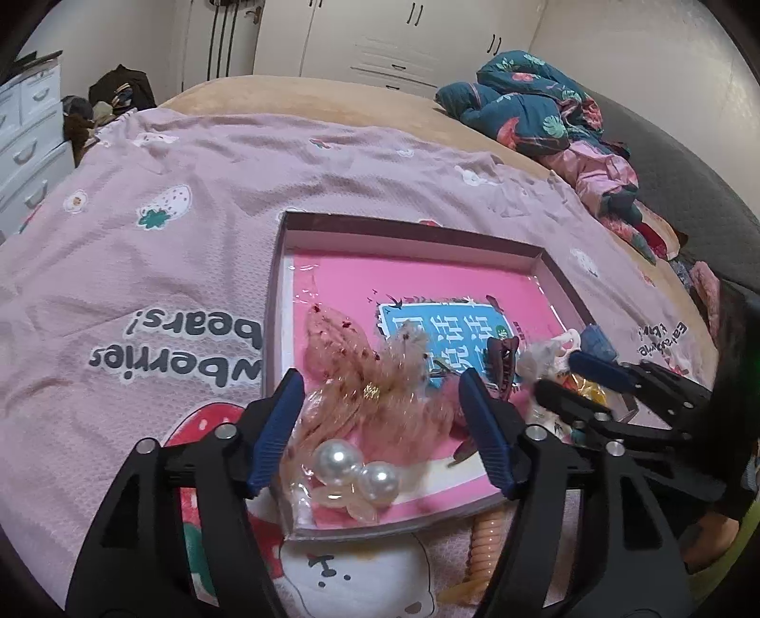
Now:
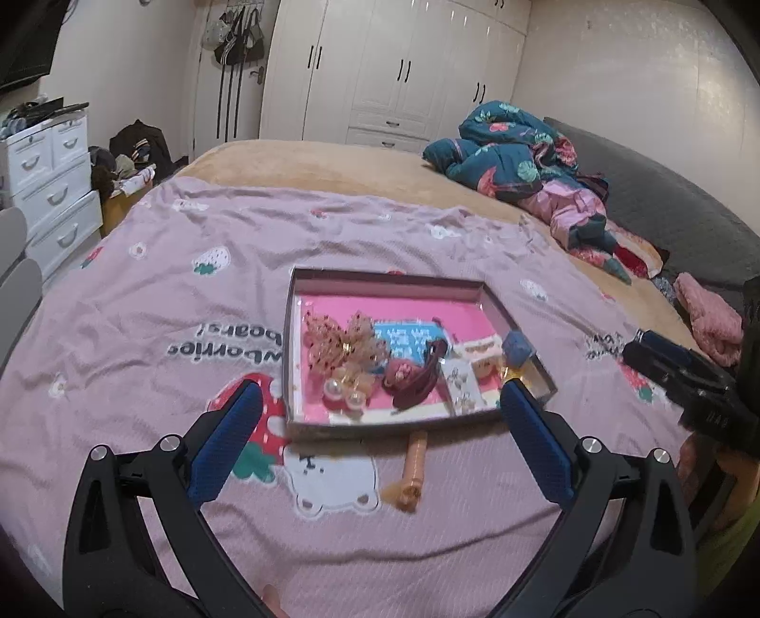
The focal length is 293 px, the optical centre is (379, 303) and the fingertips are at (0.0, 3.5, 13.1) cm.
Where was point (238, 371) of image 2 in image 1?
[190, 399]
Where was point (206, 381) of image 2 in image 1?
[142, 418]
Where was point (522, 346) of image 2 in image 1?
[607, 348]
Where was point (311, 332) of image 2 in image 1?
[310, 322]
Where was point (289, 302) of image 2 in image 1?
[275, 267]
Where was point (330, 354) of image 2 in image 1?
[344, 365]
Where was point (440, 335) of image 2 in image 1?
[501, 325]
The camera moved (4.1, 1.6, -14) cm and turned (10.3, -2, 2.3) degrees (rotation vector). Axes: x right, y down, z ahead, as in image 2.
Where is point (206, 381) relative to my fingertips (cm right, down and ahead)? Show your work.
Same point in image 1: (142, 418)
Lens distortion: too large to triangulate
Depth by eye ≈ 24.9 cm
Right of the camera ≈ -17.4 cm
Down from the camera ≈ 7.9 cm
Offset = (right, down, depth) - fingertips = (-17.4, 7.9, 24.9) - (0.0, 3.5, 13.1) = (-17.4, 4.4, 11.8) cm
Between the fingers? no
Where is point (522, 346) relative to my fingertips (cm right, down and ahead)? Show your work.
Same point in image 1: (607, 348)
Lens distortion: too large to triangulate
Depth by eye ≈ 32.9 cm
Right of the camera ≈ 17.7 cm
Down from the camera ≈ 5.4 cm
Offset = (right, down, depth) - fingertips = (17.7, 5.4, 32.9) - (0.0, 3.5, 13.1) = (17.7, 1.9, 19.8) cm
Between the fingers? no
